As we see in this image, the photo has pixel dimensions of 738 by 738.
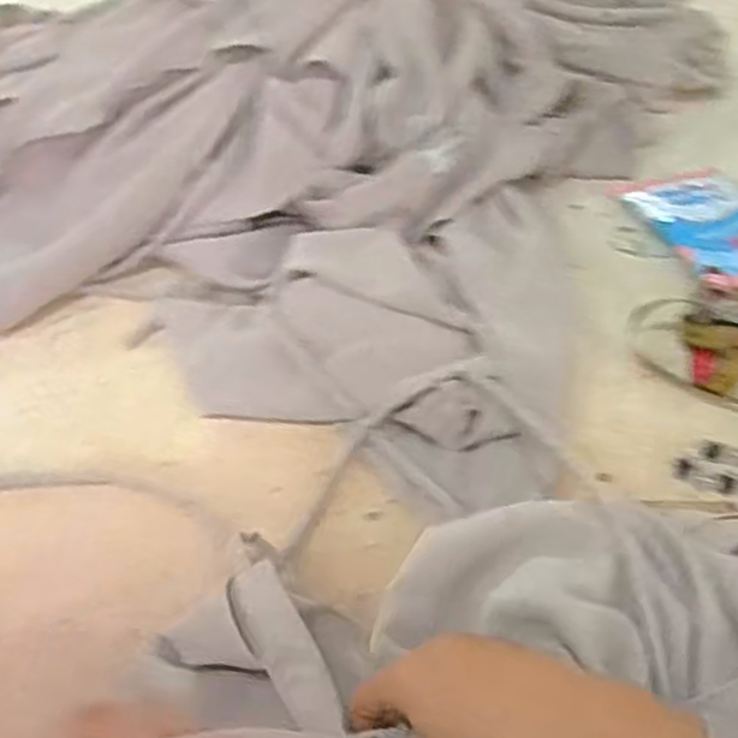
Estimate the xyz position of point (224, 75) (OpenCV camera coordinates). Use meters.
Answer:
(-0.116, -0.240, 0.713)

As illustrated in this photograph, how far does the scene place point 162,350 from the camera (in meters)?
0.62

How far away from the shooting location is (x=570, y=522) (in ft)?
1.37

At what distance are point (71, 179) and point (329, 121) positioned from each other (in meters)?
0.21

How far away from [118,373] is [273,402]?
130mm

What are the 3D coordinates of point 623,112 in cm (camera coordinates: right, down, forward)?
(24.7, -24.5, 77.7)

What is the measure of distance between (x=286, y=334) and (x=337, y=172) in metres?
0.16

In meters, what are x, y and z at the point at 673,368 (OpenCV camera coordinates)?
(0.228, 0.000, 0.579)

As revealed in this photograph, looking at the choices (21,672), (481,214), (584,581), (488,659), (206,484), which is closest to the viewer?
(488,659)

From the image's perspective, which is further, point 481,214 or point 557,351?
point 481,214

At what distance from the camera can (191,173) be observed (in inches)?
27.21

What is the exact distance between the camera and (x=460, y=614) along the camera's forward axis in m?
0.39

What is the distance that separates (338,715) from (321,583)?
104 millimetres

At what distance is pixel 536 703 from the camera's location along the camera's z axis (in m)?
0.32

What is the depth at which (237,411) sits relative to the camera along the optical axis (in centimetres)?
56.2

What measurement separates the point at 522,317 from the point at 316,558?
9.25 inches

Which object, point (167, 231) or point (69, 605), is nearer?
point (69, 605)

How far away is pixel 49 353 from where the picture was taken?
630mm

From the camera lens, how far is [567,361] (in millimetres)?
573

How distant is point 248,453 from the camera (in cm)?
53.9

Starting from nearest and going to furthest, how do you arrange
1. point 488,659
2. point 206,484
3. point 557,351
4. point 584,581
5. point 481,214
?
point 488,659 < point 584,581 < point 206,484 < point 557,351 < point 481,214

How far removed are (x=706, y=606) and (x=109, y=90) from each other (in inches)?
24.89

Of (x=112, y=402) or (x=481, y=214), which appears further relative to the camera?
(x=481, y=214)
